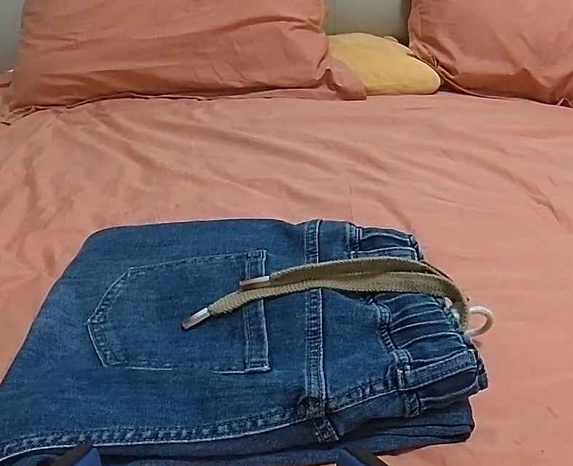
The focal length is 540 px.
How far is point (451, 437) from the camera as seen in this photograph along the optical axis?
9.37 inches

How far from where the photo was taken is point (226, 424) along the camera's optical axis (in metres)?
0.217

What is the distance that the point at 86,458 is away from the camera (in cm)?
11.3

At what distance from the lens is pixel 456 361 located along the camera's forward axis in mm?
230

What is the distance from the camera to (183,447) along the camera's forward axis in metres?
0.208

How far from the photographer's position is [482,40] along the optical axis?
0.780m

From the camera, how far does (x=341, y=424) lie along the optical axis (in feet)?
0.726

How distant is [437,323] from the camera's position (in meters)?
0.247

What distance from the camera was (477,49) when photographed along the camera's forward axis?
30.77 inches

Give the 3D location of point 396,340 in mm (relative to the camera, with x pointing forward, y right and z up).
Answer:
(244, 51, -48)
